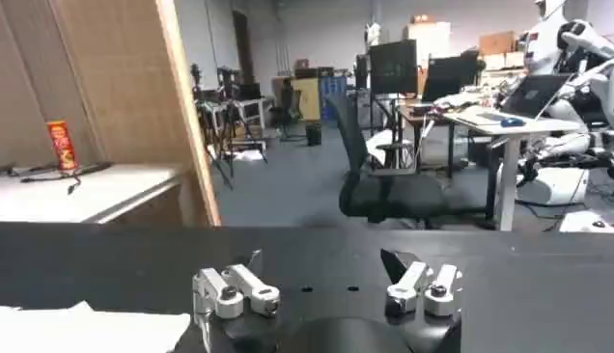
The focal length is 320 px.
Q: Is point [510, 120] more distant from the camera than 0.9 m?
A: yes
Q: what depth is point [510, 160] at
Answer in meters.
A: 1.44
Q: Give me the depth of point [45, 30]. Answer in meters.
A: 1.48
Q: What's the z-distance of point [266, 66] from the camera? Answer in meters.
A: 7.06
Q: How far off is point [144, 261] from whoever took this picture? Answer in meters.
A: 0.55
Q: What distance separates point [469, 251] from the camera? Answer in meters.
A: 0.48
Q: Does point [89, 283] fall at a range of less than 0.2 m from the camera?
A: no
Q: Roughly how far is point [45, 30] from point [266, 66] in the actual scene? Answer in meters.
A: 5.86
